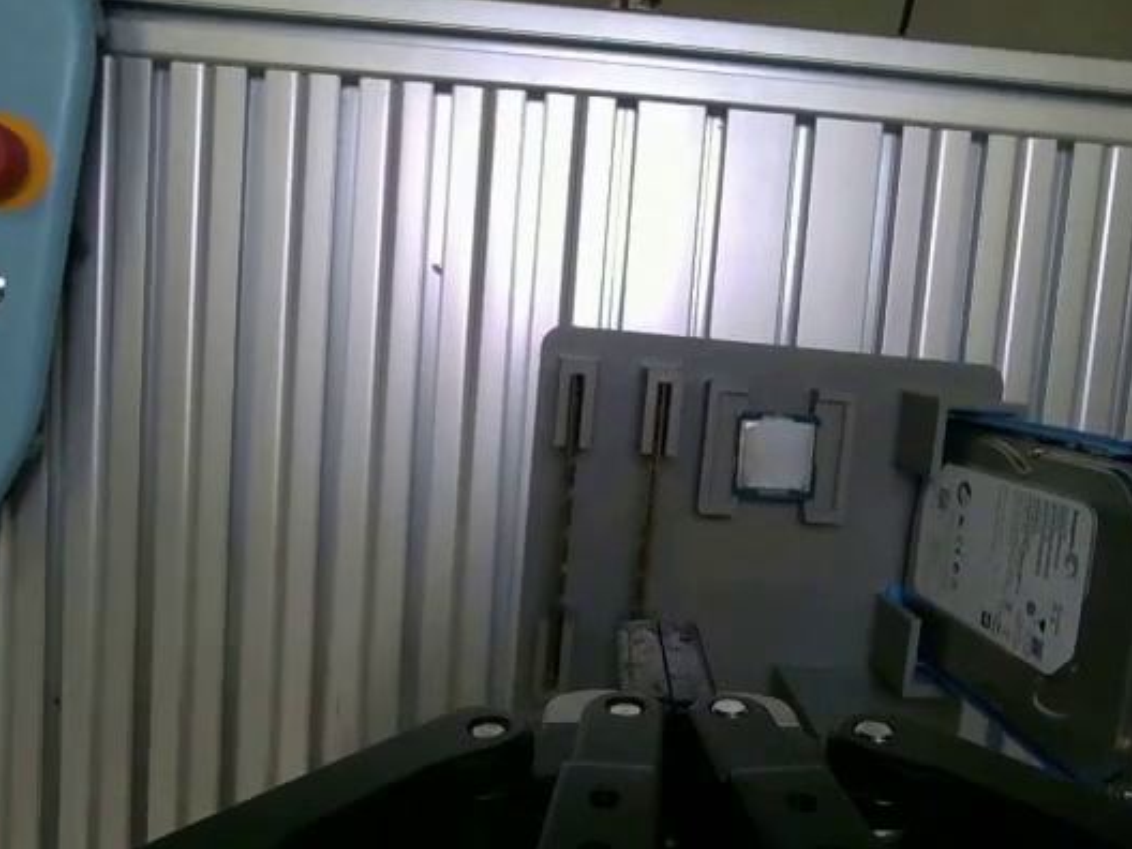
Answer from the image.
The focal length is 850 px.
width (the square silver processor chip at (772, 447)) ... 0.033 metres
